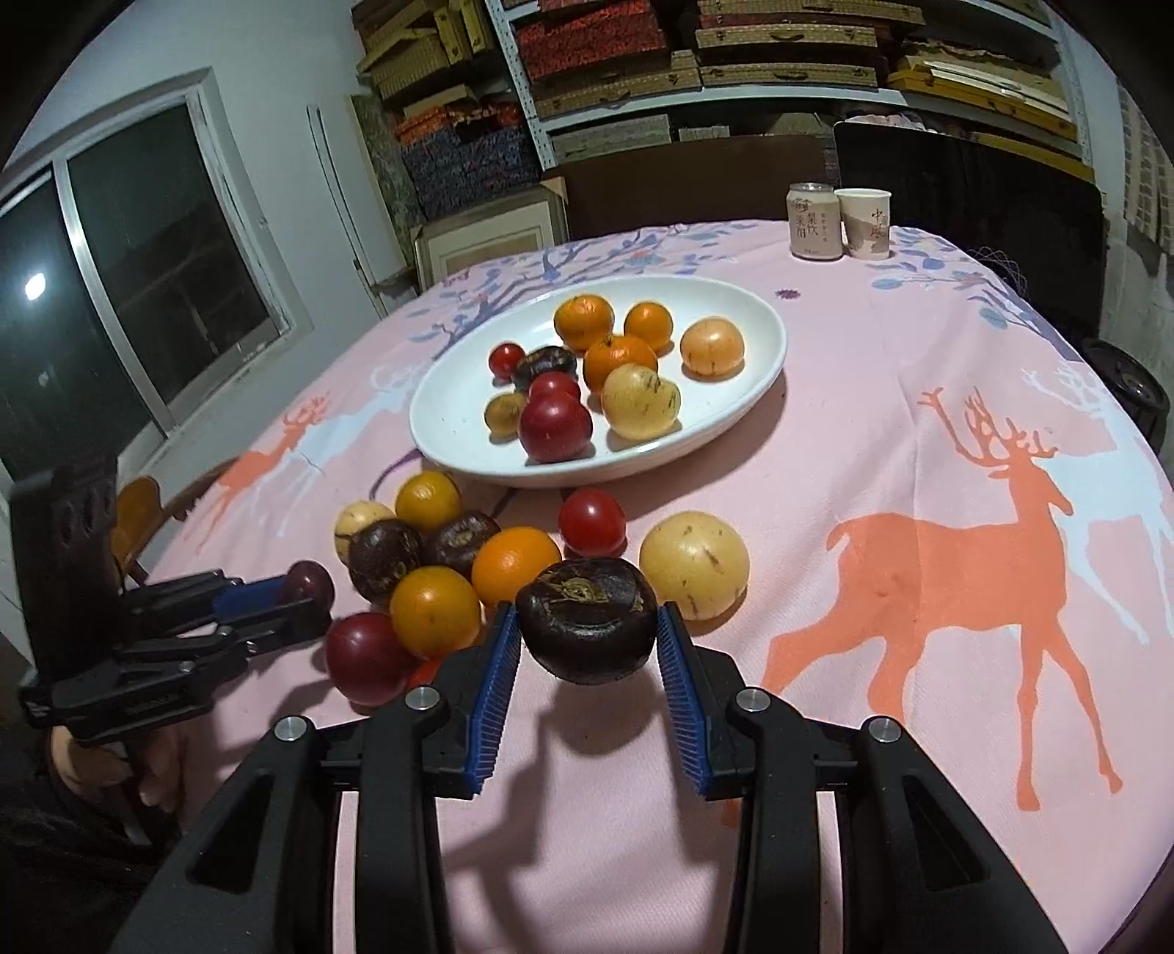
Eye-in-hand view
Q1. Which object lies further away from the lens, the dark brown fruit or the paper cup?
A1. The paper cup is the more distant one.

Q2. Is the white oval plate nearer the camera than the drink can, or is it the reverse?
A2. The closer one is the white oval plate.

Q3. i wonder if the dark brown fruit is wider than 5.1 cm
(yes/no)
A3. No

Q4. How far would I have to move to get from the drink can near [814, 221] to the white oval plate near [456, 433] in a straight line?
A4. Approximately 44.6 cm.

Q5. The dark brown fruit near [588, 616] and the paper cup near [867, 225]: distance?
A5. 53.8 cm

